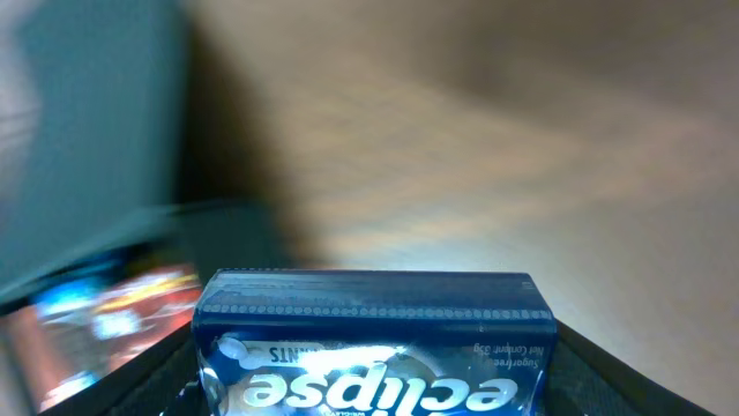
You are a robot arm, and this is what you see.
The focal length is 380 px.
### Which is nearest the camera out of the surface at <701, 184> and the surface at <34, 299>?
The surface at <701, 184> is nearer the lens.

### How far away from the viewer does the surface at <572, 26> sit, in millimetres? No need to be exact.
The surface at <572, 26> sits about 188 millimetres away.

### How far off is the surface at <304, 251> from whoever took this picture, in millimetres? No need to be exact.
Its depth is about 260 millimetres.

